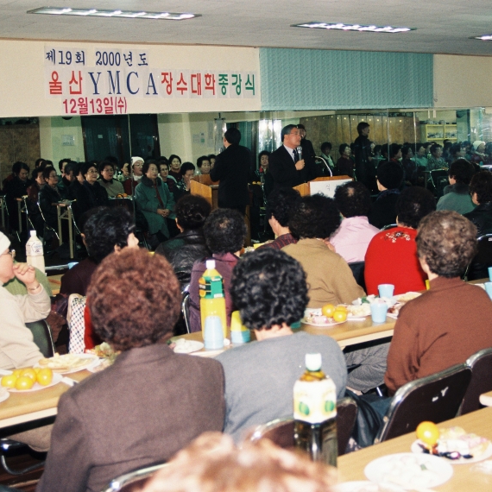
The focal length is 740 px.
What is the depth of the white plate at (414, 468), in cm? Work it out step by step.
Edges: (366, 465), (452, 475)
Actual size ≈ 23.0 cm
Size in pixels = √((452 - 366)² + (475 - 465)²) = 87 px
Depth = focal length · actual size / size in pixels = 740 · 23.0 / 87 = 195.6 cm
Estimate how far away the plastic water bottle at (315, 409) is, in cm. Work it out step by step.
Edges: (313, 353), (317, 461)
Actual size ≈ 27.7 cm
Size in pixels = √((317 - 313)² + (461 - 353)²) = 108 px
Depth = focal length · actual size / size in pixels = 740 · 27.7 / 108 = 189.8 cm
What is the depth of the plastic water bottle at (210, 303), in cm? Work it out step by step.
Edges: (208, 259), (225, 338)
Actual size ≈ 36.9 cm
Size in pixels = √((225 - 208)² + (338 - 259)²) = 81 px
Depth = focal length · actual size / size in pixels = 740 · 36.9 / 81 = 337.1 cm
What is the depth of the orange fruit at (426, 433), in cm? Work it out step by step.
Edges: (428, 421), (428, 448)
Actual size ≈ 7.7 cm
Size in pixels = 448 - 421 = 27 px
Depth = focal length · actual size / size in pixels = 740 · 7.7 / 27 = 211.0 cm
